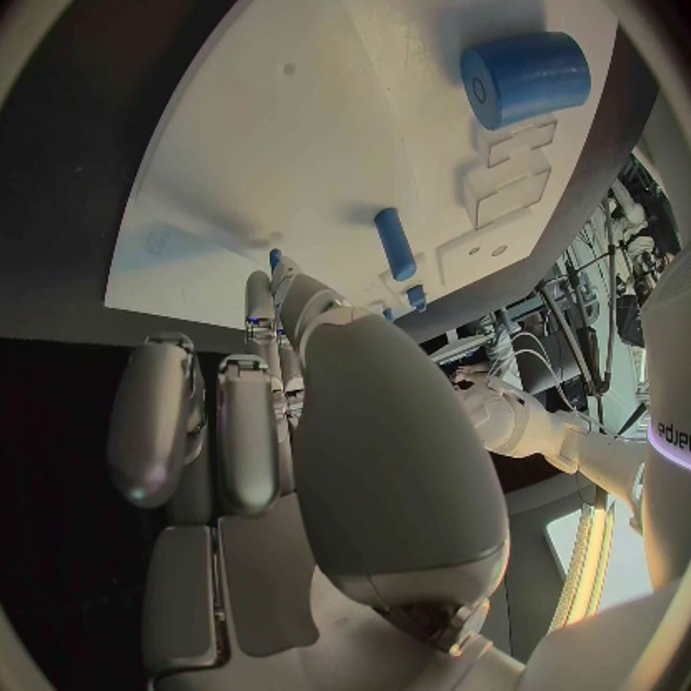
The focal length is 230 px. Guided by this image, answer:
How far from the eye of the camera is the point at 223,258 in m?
0.15

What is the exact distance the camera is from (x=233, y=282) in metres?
0.18

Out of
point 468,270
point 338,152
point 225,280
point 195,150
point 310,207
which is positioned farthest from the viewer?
point 468,270

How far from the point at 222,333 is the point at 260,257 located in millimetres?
140

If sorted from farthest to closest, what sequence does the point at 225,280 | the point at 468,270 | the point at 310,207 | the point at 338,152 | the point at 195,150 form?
the point at 468,270 > the point at 225,280 > the point at 310,207 > the point at 338,152 > the point at 195,150

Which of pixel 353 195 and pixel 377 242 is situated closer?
pixel 353 195

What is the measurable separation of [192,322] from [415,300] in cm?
26.5

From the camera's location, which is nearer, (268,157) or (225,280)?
(268,157)

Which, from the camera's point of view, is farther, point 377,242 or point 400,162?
point 377,242

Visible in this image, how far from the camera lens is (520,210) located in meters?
0.18

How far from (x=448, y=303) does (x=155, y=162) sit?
18.37 inches

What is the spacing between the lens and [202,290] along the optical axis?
0.560ft

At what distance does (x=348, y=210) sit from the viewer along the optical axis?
14.6 centimetres

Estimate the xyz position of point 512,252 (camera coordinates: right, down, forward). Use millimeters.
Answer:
(243, -110, 267)

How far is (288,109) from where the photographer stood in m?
0.08

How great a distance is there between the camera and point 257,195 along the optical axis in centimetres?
11.1

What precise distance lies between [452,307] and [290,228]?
1.363 ft

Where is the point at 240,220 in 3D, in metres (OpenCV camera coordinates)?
(-0.063, -0.062, 0.121)

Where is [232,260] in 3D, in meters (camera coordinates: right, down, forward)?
(-0.085, -0.053, 0.153)

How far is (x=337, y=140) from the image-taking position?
0.10 metres

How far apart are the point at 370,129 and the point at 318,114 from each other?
0.093 ft

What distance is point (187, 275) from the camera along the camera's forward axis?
0.15 m

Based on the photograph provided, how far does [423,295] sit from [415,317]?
177mm
